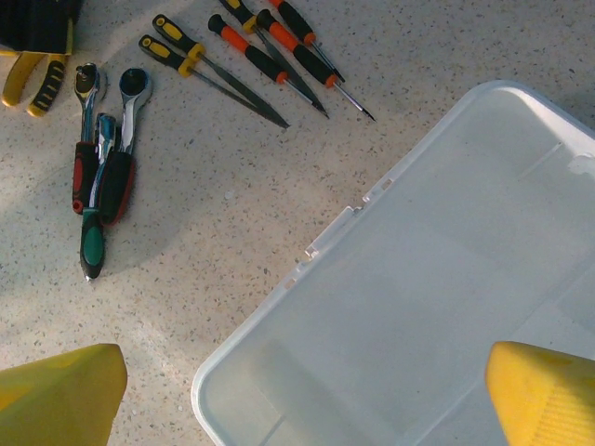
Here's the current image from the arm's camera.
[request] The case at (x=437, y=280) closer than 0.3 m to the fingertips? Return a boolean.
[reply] true
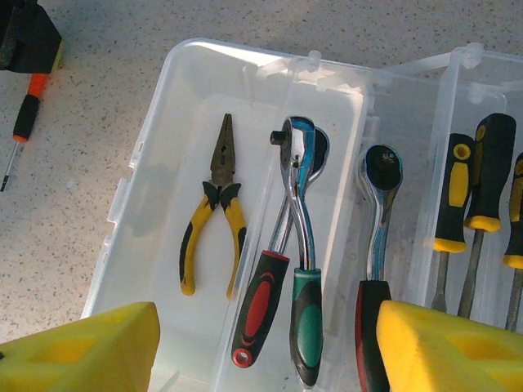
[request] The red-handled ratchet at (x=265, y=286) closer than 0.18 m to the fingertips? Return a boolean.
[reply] true
